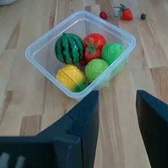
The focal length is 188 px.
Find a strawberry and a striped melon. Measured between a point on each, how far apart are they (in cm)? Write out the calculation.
Strawberry: at (127, 15), depth ≈ 49.8 cm
Striped melon: at (69, 48), depth ≈ 37.1 cm
Offset across the image ≈ 16.4 cm
Depth offset = 49.8 - 37.1 = 12.7 cm
Straight-line distance = √(offset across the image² + depth offset²) = √(16.4² + 12.7²) = 20.7 cm
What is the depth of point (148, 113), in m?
0.085
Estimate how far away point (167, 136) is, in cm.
6.7
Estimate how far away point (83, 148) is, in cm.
6.4
